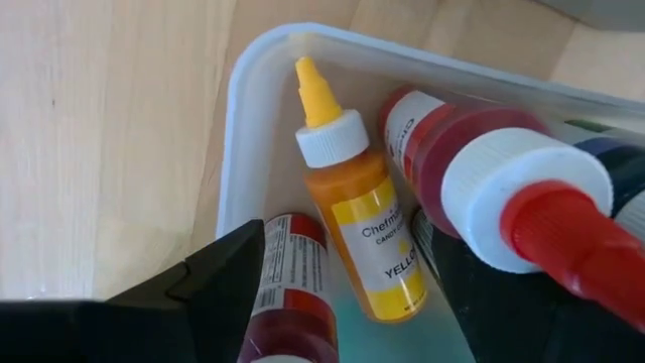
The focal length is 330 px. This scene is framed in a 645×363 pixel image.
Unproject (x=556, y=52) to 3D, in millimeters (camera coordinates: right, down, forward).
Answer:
(101, -54, 139)

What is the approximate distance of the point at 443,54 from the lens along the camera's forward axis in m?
0.139

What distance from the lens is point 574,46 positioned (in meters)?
0.138

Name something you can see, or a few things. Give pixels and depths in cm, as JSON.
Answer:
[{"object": "yellow bottle", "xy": [366, 217], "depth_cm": 12.5}]

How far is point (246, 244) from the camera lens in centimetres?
8.6

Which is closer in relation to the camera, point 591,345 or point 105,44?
point 591,345

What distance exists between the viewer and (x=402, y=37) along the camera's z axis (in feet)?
0.445

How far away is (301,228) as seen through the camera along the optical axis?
14.9 cm

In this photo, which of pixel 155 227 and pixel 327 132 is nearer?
pixel 327 132

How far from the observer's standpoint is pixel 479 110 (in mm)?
82

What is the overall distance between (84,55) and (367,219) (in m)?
0.135

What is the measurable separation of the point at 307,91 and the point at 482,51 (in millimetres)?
79

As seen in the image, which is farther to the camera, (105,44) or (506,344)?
(105,44)

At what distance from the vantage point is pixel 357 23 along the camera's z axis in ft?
0.438

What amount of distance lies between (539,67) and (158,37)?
0.163 meters

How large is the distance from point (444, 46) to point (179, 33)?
111 millimetres

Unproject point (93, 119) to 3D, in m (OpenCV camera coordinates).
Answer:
(-0.102, -0.027, 0.145)

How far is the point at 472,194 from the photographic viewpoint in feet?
0.208
